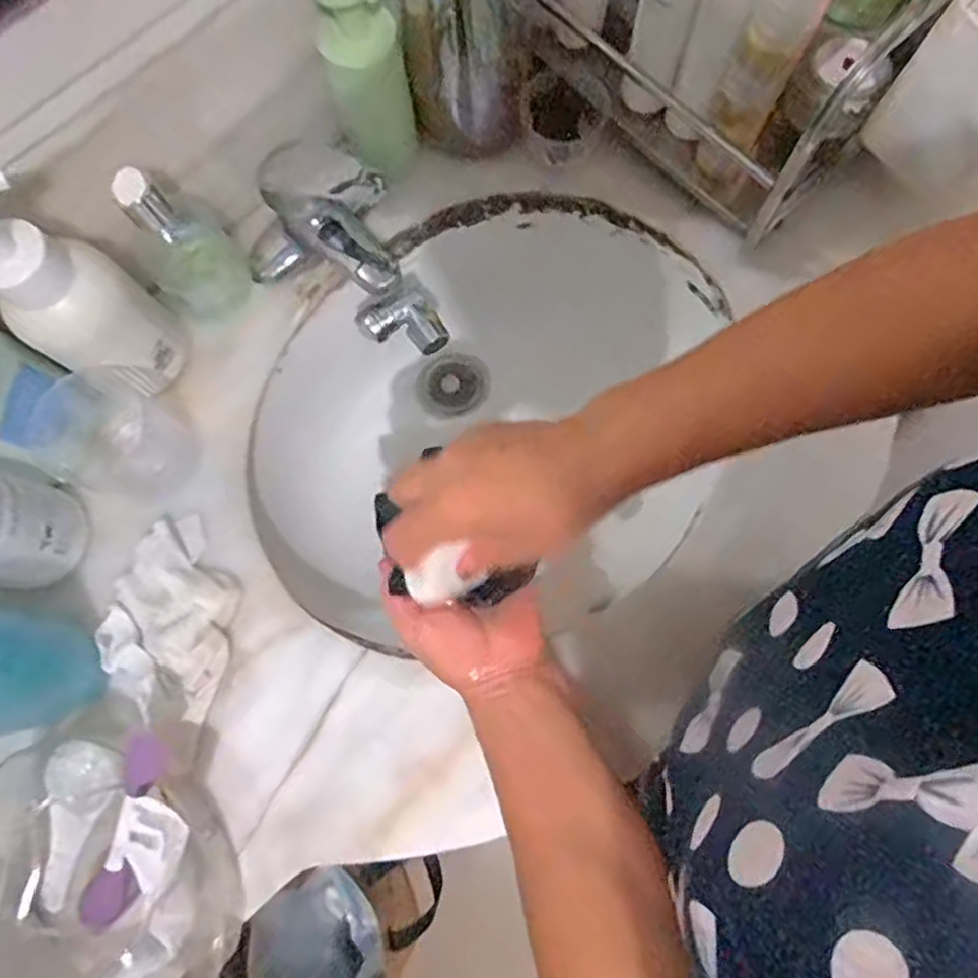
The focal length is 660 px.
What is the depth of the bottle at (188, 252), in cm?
49.2
